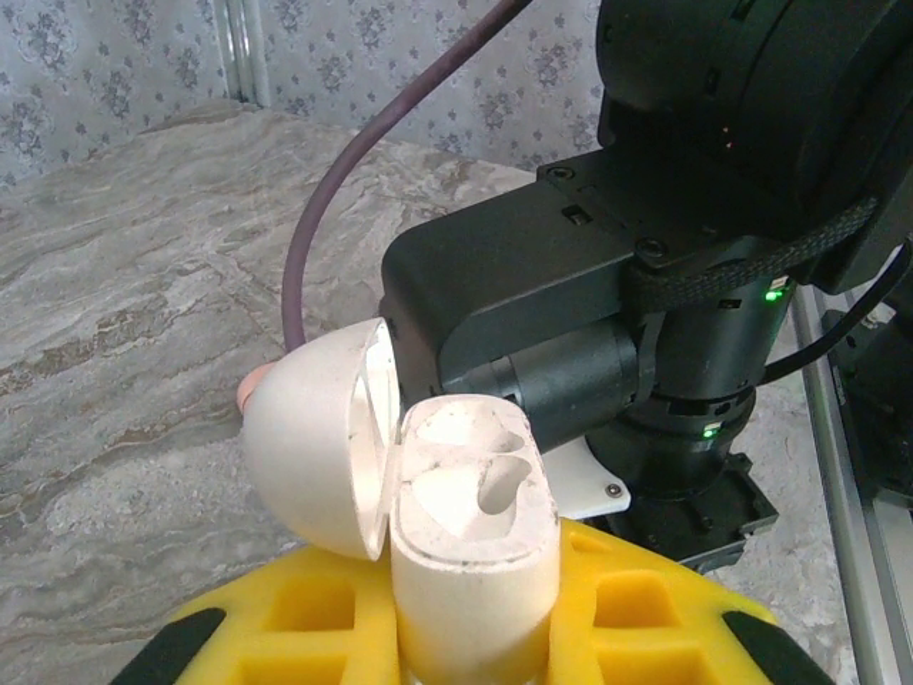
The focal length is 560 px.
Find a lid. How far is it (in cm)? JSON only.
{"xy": [321, 414], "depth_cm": 5.8}
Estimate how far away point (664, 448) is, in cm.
17.6
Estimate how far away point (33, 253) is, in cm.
44.2
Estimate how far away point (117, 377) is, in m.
0.358
